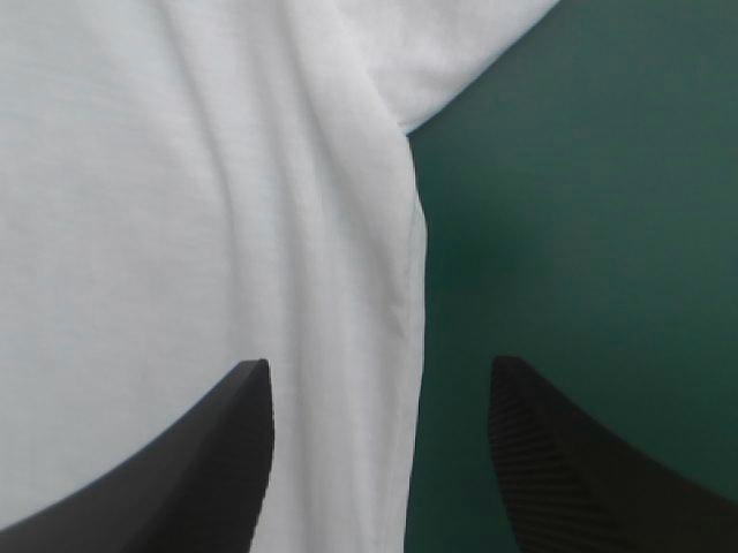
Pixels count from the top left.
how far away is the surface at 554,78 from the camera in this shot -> 0.186 metres
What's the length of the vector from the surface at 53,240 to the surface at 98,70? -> 0.059 metres
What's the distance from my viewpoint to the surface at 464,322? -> 0.202 metres
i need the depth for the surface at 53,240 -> 0.195 metres
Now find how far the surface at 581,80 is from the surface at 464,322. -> 0.090 metres
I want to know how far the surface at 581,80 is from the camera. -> 0.186 metres
